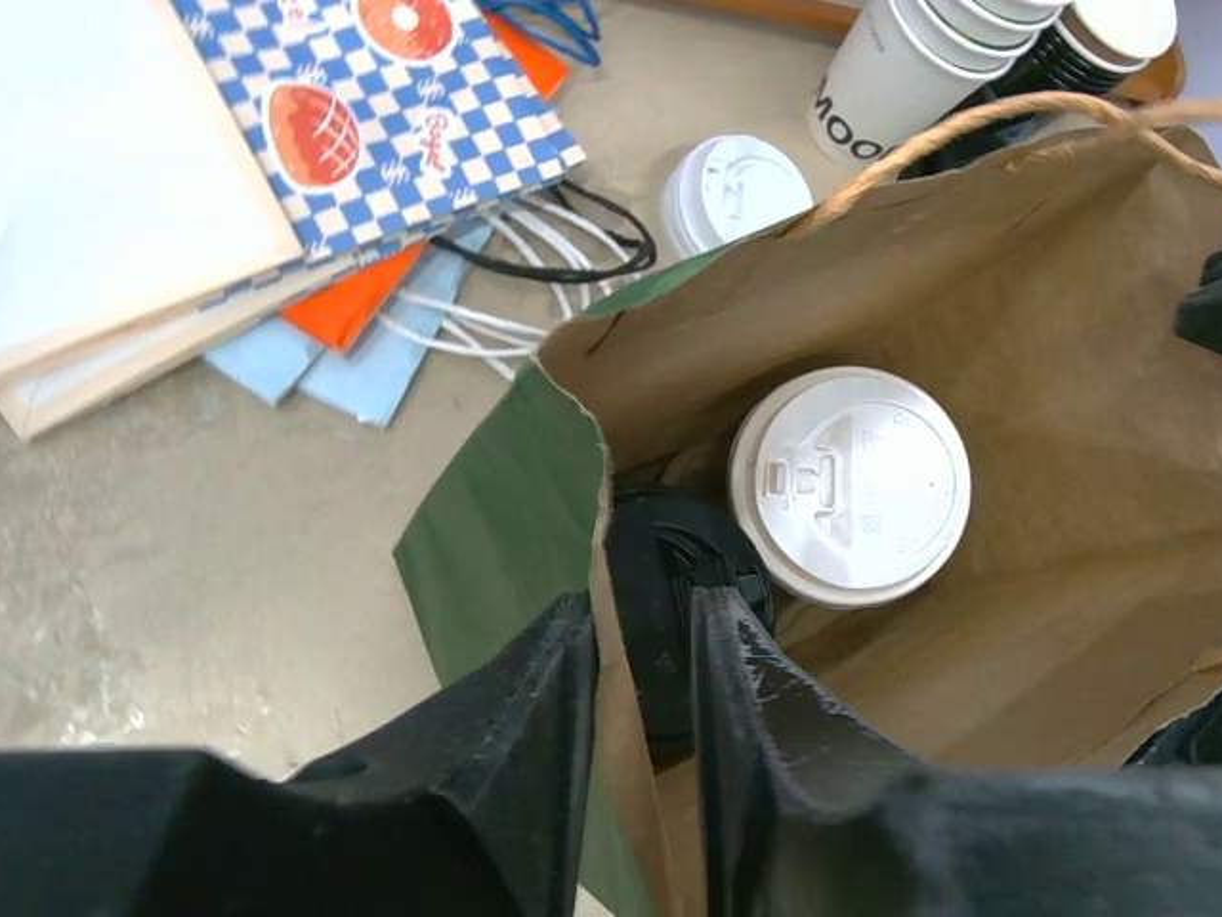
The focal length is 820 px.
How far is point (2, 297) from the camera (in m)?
0.318
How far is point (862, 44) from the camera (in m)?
0.453
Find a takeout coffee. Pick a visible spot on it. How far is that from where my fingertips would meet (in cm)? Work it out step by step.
Where the fingertips would meet: pixel (648, 605), depth ≈ 14.8 cm
Takeout coffee: pixel (848, 488), depth ≈ 29.3 cm
Forward = object depth - fingertip depth = 29.3 - 14.8 = 14.5 cm
Right of the fingertips ≈ 6.3 cm
Down from the fingertips ≈ -1.7 cm
Total distance = √(forward² + right² + down²) = √(14.5² + 6.3² + (-1.7)²) = 15.9 cm
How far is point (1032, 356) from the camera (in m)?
0.283
